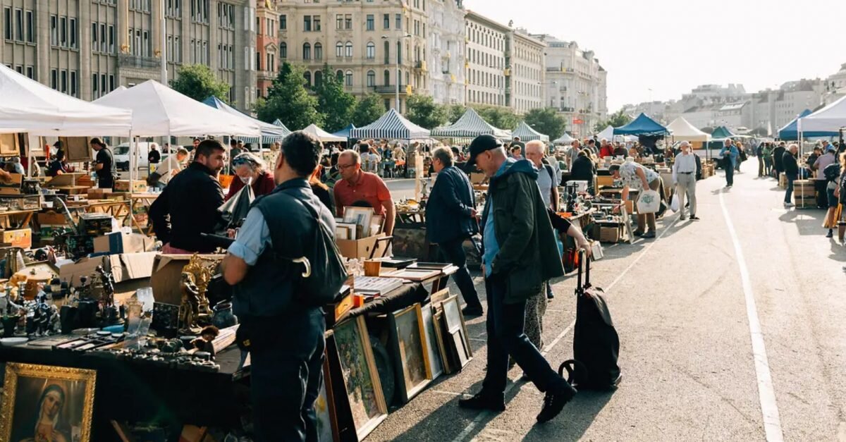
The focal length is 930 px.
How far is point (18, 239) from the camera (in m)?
12.133
